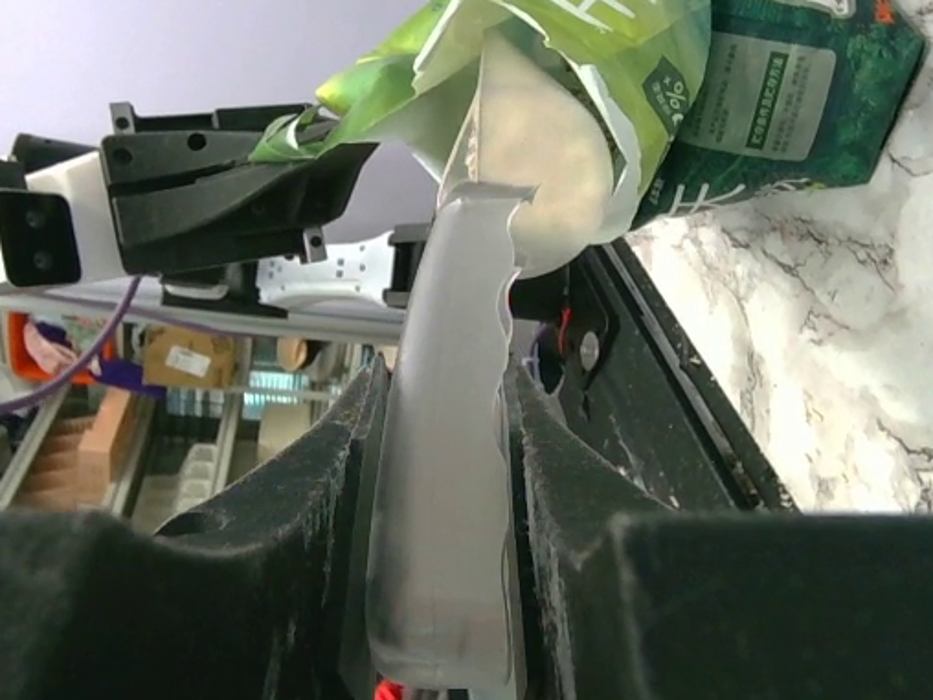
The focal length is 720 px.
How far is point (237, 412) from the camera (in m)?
2.696
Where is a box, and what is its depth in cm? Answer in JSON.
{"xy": [184, 359], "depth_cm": 239.9}
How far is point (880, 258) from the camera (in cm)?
28.9
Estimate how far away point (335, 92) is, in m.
0.252
